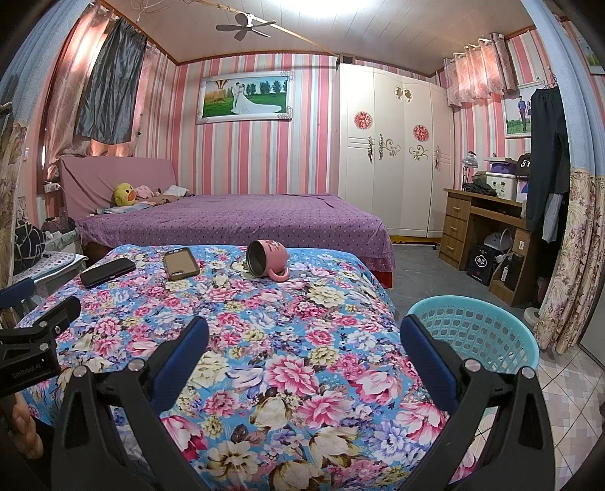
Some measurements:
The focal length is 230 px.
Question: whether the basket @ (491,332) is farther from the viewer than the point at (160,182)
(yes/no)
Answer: No.

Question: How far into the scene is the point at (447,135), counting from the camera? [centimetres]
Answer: 235.5 centimetres.

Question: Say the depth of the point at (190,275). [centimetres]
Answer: 47.2 centimetres.

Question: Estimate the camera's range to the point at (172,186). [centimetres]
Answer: 278.2 centimetres.

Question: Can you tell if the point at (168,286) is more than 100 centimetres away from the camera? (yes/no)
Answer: No.

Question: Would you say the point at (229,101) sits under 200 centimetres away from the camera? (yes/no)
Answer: No.

